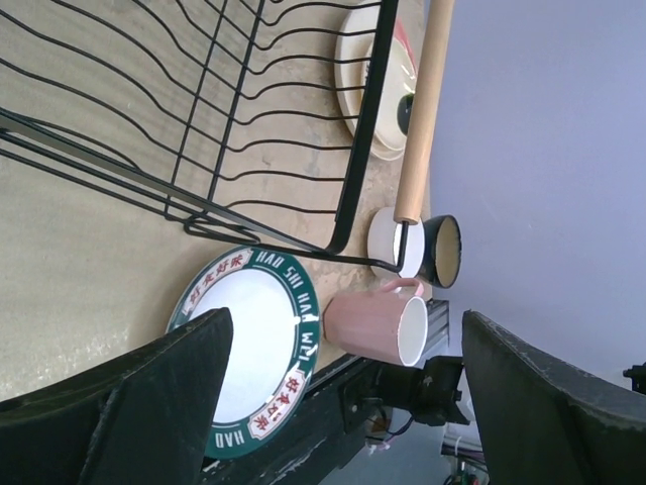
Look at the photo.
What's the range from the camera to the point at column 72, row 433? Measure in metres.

Estimated at 0.071 m.

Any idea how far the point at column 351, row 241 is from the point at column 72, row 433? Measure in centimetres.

Roughly 52.9 cm.

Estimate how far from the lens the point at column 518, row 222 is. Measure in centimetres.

About 77.3 cm.

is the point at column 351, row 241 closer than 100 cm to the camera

Yes.

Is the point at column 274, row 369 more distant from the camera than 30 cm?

Yes.

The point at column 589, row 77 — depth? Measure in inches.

I'd say 26.6 in.

